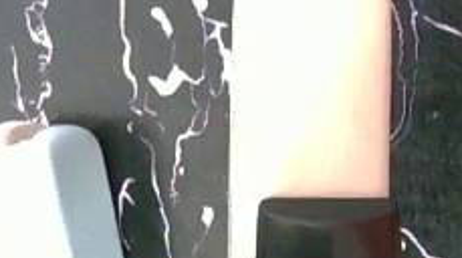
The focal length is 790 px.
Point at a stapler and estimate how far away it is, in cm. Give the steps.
Position in the image: (313, 45)
Endpoints: (231, 159), (388, 159)
Apparent size = 388 - 231 = 157 px
Real size: about 2.7 cm
Distance = focal length * real size / apparent size = 790 * 2.7 / 157 = 13.6 cm
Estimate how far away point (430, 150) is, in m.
0.23
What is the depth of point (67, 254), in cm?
27.8
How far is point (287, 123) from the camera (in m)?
0.14
